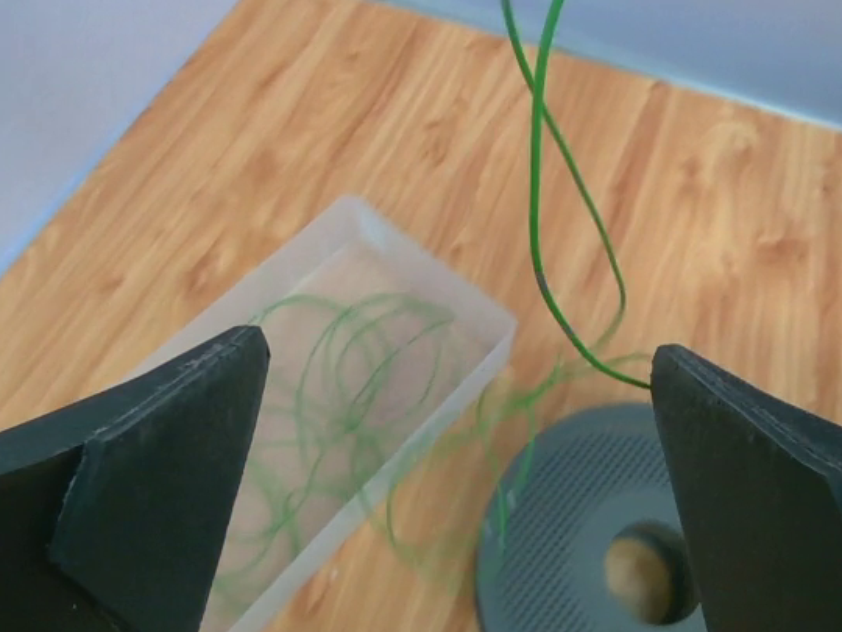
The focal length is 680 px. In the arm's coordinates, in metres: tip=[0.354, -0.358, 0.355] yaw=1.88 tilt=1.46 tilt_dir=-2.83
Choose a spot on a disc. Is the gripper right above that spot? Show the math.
Disc: at (591, 500)
Going straight down, the gripper lands at: (468, 572)
Error right in the picture: about 0.072 m
Error up in the picture: about 0.040 m
Picture right, in the arm's axes = (cos(yaw), sin(yaw)) = (cos(1.88), sin(1.88)) = (-0.304, 0.953)
Picture up, in the arm's axes = (-sin(yaw), cos(yaw)) = (-0.953, -0.304)
Move = error right * picture right + error up * picture up = 0.072 * (-0.304, 0.953) + 0.040 * (-0.953, -0.304) = (-0.060, 0.056) m
Goal = tip + move = (0.354, -0.358) + (-0.060, 0.056) = (0.294, -0.302) m
Length of the move = sqrt((-0.060)^2 + 0.056^2) = 0.082 m
Lined up (within 0.02 m)? 0.082 >= 0.02, so no
